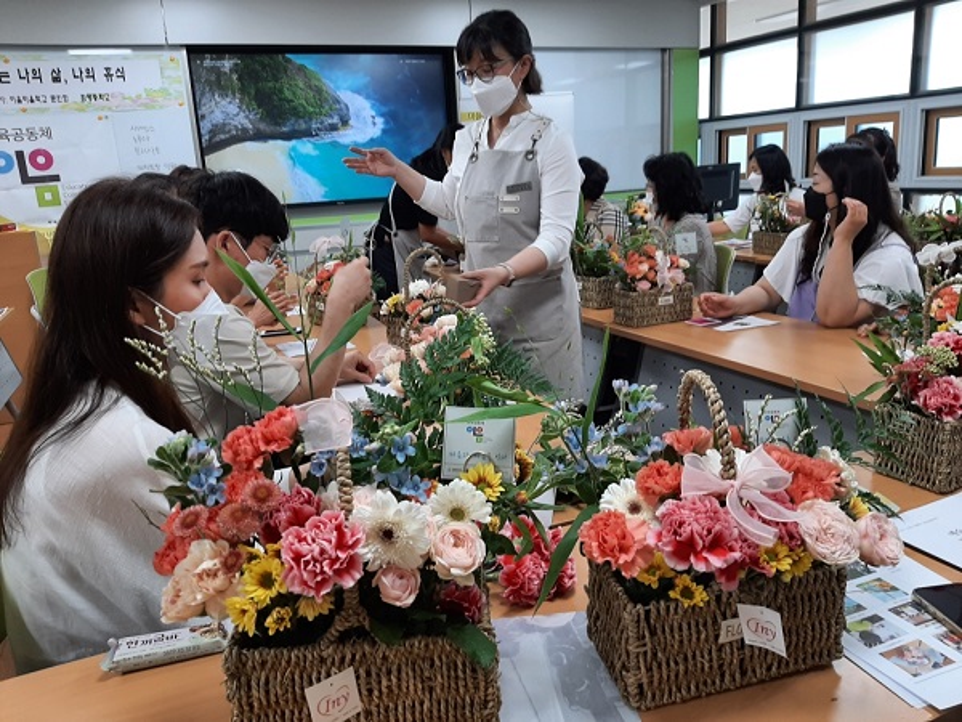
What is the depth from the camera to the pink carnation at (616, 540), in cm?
91.3
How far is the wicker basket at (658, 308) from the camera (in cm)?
310.5
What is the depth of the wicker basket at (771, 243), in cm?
502.7
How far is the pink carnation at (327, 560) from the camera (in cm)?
79.1
